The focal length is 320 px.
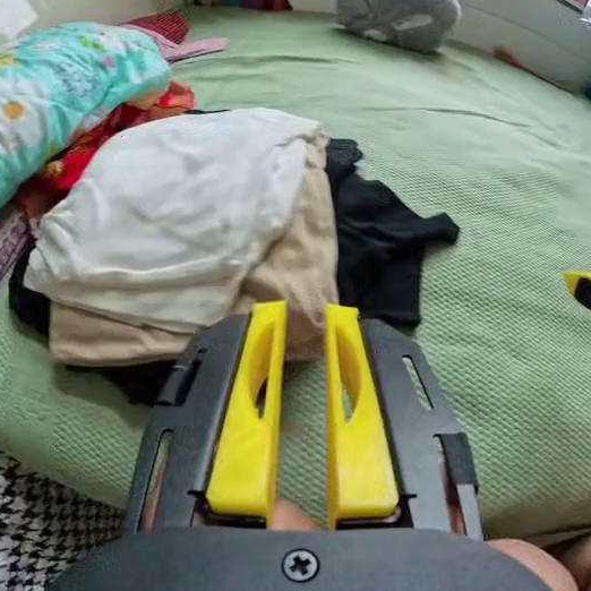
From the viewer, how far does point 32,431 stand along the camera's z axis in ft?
0.969

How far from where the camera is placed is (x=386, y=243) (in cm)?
40.5

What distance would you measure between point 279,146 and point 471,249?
12.26 inches

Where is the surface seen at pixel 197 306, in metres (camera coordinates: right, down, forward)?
(-0.097, 0.009, 0.308)

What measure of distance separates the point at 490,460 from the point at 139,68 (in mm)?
861

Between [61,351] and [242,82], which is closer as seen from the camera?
[61,351]

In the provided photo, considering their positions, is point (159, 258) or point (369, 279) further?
point (369, 279)

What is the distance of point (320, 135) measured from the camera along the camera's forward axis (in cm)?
46.1

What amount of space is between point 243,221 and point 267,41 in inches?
42.37

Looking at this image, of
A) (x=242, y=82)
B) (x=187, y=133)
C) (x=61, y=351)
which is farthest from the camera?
(x=242, y=82)

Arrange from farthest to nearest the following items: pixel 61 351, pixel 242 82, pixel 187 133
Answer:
pixel 242 82, pixel 187 133, pixel 61 351

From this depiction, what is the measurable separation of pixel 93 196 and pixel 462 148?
671mm

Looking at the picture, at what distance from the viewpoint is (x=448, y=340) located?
365 mm

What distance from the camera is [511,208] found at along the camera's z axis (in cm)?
48.9

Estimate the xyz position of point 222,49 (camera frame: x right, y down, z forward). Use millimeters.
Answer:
(-256, -855, 914)

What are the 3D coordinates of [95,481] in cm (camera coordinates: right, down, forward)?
(-24.3, 21.5, 29.6)

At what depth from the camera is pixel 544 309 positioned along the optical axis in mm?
388

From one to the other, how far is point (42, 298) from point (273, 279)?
1.003ft

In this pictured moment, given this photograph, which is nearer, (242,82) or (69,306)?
(69,306)

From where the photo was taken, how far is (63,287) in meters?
0.308

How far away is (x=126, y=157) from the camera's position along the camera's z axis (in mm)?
405

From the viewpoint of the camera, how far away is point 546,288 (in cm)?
40.6

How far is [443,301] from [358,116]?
17.98 inches
